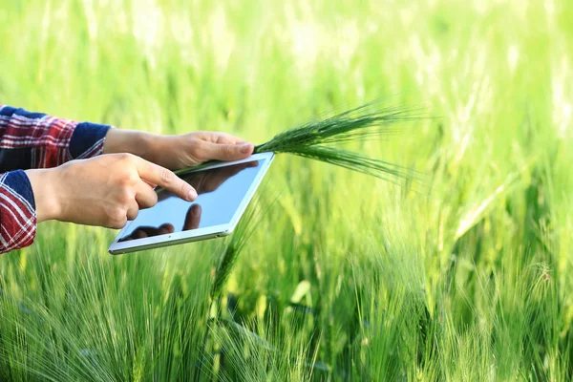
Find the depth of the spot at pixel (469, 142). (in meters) Estimated at 1.860 meters.
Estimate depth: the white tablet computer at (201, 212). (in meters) Roughly 1.562 meters from the viewpoint.
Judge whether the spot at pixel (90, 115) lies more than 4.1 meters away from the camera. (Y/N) N.
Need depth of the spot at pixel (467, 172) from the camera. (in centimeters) Roughly 184.4 centimeters.
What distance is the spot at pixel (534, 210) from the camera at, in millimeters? Close to 1925 millimeters.
